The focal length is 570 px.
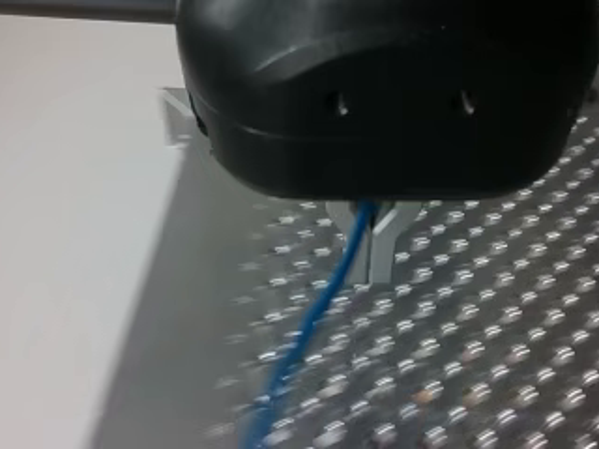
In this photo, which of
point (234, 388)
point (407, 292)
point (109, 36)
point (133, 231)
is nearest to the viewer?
point (234, 388)

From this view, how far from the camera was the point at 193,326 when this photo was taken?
10.02 inches

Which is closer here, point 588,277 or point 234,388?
point 234,388

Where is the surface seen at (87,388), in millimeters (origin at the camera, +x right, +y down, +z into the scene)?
(-87, 67, 237)

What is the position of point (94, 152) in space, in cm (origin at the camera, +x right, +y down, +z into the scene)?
(-12.0, -4.2, 34.1)

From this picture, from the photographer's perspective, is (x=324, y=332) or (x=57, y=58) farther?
(x=57, y=58)

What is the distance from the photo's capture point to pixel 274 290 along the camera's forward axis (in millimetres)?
268

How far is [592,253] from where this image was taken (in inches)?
11.27

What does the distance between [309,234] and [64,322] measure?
0.397 ft

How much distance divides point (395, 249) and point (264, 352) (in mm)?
86

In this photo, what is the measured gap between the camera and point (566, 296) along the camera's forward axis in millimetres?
268

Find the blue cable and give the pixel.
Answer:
(311, 322)

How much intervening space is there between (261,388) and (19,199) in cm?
17.5

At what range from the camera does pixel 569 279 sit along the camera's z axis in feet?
0.900

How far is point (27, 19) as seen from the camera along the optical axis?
0.485 m

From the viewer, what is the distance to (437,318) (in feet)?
0.847

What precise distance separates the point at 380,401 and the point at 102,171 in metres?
0.204

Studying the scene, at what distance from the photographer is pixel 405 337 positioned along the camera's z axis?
0.251 meters
